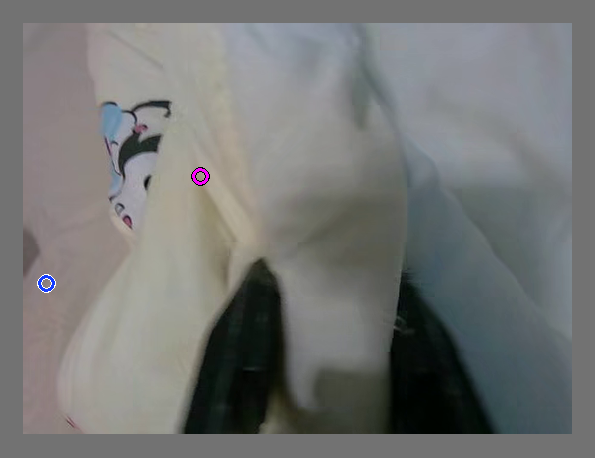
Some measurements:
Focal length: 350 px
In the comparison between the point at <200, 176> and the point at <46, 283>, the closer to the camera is the point at <200, 176>.
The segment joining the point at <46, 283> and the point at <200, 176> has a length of 0.34m.
